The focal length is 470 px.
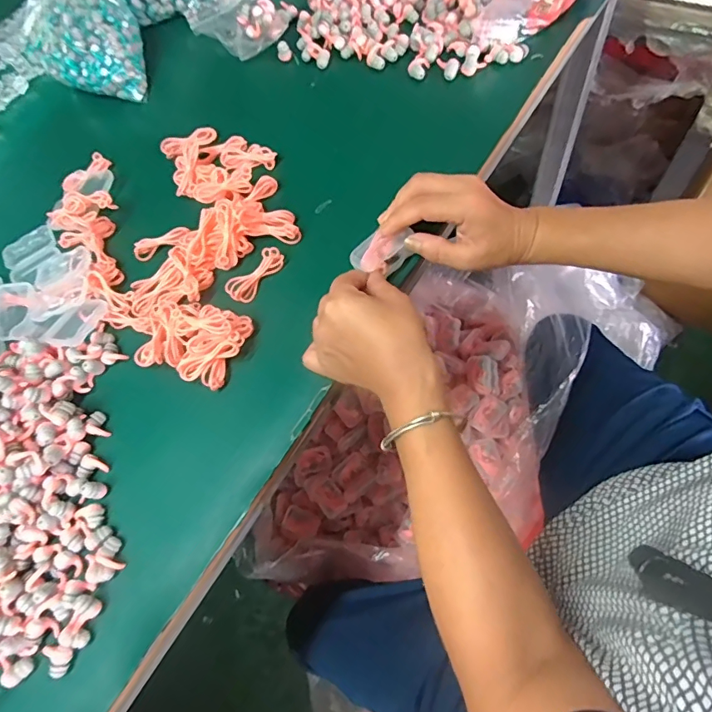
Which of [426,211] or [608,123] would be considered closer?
[426,211]

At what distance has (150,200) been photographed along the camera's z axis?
1.648ft

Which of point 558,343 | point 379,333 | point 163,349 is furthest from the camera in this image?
point 558,343

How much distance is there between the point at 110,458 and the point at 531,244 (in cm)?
39.4

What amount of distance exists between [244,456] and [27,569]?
18.4 cm

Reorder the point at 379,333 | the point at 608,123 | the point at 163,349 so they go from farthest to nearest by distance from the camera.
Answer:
the point at 608,123 → the point at 163,349 → the point at 379,333

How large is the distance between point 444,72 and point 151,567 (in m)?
0.53

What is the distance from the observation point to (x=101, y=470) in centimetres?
39.0

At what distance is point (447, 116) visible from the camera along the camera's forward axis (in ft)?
1.69

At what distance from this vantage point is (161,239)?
1.529 feet

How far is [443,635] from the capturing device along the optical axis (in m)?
0.29

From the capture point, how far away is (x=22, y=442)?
387 mm

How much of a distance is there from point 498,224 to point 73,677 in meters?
0.46

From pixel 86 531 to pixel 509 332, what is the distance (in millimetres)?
597

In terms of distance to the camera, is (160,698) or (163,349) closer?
(163,349)

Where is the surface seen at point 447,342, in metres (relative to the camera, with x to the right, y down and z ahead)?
(0.142, -0.021, 0.739)

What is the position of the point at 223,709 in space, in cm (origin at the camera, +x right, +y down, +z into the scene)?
(-26.0, 69.5, 92.9)

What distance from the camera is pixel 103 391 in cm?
42.3

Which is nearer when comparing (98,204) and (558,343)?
(98,204)

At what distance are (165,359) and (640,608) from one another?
0.38m

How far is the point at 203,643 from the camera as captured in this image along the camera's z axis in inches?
37.87

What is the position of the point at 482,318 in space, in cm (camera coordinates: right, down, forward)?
(20.4, -6.0, 76.7)

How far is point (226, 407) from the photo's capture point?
400 millimetres
